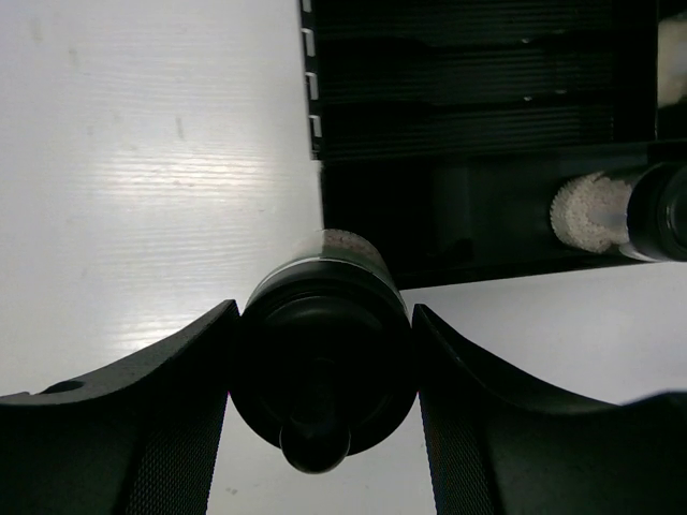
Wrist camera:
Work out how far point x=93, y=216 is from the tray at x=472, y=107.
=> Roughly 294 millimeters.
Which is at a greater distance from the camera, point x=427, y=319 or the tray at x=472, y=107?
=> The tray at x=472, y=107.
please estimate depth for point x=57, y=204
=> Roughly 310 millimeters.
What's the distance from my viewpoint to point x=342, y=262?
=> Roughly 146 millimeters.
Now determine: point x=538, y=291 or point x=318, y=129, which is farther from the camera?
=> Point x=538, y=291.
How far is point x=522, y=325 from where the picture was taken?
=> Roughly 355 millimeters.
